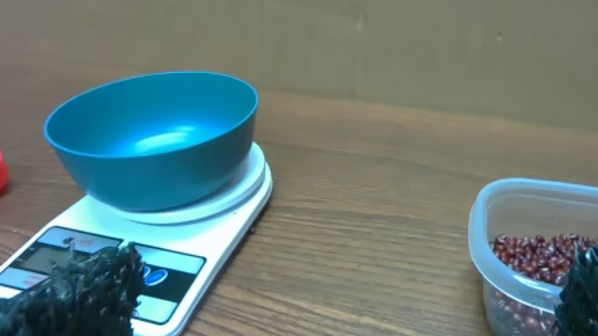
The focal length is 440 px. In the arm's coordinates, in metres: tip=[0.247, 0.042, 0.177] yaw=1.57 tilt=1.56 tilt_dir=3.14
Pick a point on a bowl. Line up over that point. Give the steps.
Bowl: at (148, 137)
Where the gripper would land: below the image
Offset right in the image ~ -0.203 m
Offset up in the image ~ 0.310 m
Image right, in the arm's axes = (cos(yaw), sin(yaw)) = (cos(1.57), sin(1.57)) = (0.001, 1.000)
Image up, in the arm's axes = (-sin(yaw), cos(yaw)) = (-1.000, 0.001)
Move = offset right * image right + offset up * image up = -0.203 * (0.001, 1.000) + 0.310 * (-1.000, 0.001) = (-0.310, -0.203) m
Goal = tip + move = (0.247, 0.042) + (-0.310, -0.203) = (-0.063, -0.161) m
Distance to move = sqrt((-0.310)**2 + (-0.203)**2) = 0.371 m
Lined up already (within 0.02 m)? 0.371 >= 0.02, so no
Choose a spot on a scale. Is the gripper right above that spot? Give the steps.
Scale: at (187, 239)
Where the gripper would land: below the image
Offset right in the image ~ -0.126 m
Offset up in the image ~ 0.194 m
Image right, in the arm's axes = (cos(yaw), sin(yaw)) = (cos(1.57), sin(1.57)) = (0.001, 1.000)
Image up, in the arm's axes = (-sin(yaw), cos(yaw)) = (-1.000, 0.001)
Move = offset right * image right + offset up * image up = -0.126 * (0.001, 1.000) + 0.194 * (-1.000, 0.001) = (-0.194, -0.126) m
Goal = tip + move = (0.247, 0.042) + (-0.194, -0.126) = (0.053, -0.084) m
Distance to move = sqrt((-0.194)**2 + (-0.126)**2) = 0.231 m
Lined up (within 0.02 m)? 0.231 >= 0.02, so no
